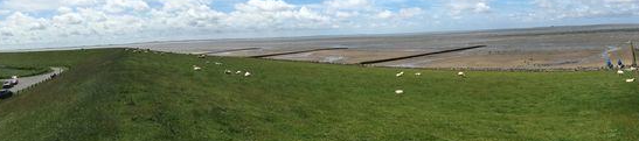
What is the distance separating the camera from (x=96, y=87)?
3349 centimetres

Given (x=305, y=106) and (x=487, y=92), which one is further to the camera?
(x=487, y=92)

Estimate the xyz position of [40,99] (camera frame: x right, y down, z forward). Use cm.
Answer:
(-2140, 241, 4024)

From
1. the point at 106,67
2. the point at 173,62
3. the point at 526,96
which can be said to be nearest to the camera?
the point at 526,96

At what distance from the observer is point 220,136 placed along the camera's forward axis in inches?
839

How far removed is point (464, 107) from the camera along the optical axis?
3617cm

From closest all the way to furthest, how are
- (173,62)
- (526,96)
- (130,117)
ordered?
(130,117) → (526,96) → (173,62)

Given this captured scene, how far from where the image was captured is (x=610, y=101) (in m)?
37.0

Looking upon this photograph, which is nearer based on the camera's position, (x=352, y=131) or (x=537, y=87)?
(x=352, y=131)

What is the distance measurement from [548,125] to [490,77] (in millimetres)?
22436

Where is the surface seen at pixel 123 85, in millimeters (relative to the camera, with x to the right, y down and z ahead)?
(-11277, 951, 31151)

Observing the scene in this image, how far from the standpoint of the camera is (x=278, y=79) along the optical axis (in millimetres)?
48612

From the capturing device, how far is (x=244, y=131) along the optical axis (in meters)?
22.9

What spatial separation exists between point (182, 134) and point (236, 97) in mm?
12507

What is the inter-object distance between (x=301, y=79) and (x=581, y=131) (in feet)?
86.7

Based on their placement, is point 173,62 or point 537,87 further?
point 173,62

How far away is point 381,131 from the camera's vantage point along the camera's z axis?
24.7 metres

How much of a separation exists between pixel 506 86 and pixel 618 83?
653cm

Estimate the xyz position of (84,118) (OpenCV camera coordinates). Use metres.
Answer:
(-10.66, 2.26, 24.30)

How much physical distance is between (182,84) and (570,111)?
2122 cm

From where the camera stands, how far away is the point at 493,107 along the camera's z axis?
3591cm

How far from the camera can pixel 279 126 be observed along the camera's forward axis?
986 inches

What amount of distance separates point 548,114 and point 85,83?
29.3 m
